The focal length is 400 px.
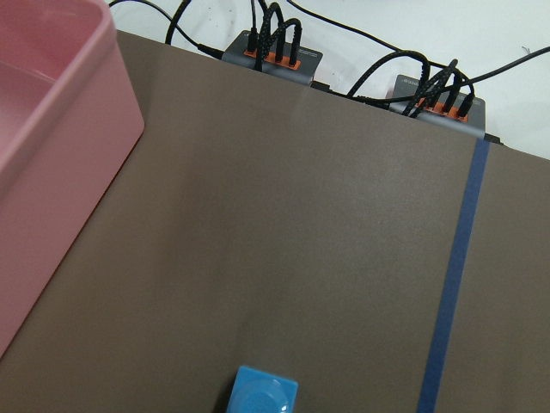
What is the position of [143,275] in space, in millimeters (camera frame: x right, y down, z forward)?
(-85, 45, 255)

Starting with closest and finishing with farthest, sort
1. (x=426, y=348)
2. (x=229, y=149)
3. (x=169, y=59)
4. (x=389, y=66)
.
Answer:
(x=426, y=348) < (x=229, y=149) < (x=169, y=59) < (x=389, y=66)

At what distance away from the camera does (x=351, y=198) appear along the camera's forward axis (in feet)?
0.910

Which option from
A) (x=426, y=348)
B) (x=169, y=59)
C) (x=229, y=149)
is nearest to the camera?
(x=426, y=348)

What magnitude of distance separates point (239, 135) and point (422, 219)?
0.468 ft

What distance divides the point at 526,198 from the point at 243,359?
0.223 metres

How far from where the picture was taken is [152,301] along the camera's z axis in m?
0.250

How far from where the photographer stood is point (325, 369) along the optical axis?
0.784 feet

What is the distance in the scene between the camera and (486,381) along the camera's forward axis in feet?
0.783

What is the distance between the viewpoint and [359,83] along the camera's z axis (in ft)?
1.162

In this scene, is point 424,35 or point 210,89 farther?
point 424,35

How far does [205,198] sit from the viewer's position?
27.4cm

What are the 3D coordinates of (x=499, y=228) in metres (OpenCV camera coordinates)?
(0.153, 0.016, 0.272)

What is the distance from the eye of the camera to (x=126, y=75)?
0.755 feet

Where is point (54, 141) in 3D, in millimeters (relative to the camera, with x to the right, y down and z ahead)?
(-108, -31, 194)

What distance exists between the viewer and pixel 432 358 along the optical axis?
0.796 feet

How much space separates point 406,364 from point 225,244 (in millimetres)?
135

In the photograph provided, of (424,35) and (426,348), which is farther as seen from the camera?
(424,35)

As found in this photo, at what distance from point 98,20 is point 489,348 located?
0.295 metres

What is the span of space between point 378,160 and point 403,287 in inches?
3.61

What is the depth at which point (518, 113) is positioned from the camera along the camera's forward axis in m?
0.429

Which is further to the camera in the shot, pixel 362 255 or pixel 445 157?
pixel 445 157

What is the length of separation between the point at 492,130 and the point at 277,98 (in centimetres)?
25.7
